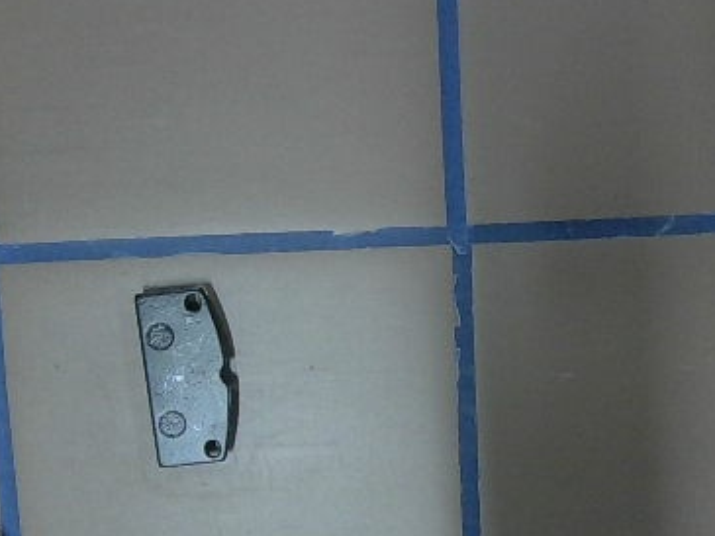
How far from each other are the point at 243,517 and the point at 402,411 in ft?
0.329

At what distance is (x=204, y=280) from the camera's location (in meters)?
0.467

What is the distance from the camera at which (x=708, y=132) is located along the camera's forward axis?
0.440 metres

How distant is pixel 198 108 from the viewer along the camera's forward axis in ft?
1.515

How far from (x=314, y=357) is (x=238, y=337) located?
0.040m

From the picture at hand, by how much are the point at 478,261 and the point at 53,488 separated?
0.250 meters

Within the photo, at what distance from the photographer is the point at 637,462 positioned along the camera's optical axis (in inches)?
17.87

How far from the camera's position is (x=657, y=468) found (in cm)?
45.3

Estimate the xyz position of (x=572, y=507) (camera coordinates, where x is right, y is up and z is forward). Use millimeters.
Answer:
(112, -125, 458)

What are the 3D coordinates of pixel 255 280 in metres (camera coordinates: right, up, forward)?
(-0.051, -0.007, 0.465)

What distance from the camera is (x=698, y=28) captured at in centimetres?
43.7

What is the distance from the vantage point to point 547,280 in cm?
45.2

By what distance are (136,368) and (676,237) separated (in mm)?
282

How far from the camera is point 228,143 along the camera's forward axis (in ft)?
1.514

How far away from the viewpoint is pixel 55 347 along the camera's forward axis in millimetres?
476

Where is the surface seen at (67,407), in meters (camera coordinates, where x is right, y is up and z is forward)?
(-0.148, -0.072, 0.478)

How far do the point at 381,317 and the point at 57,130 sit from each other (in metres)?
0.185

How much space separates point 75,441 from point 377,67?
245 mm
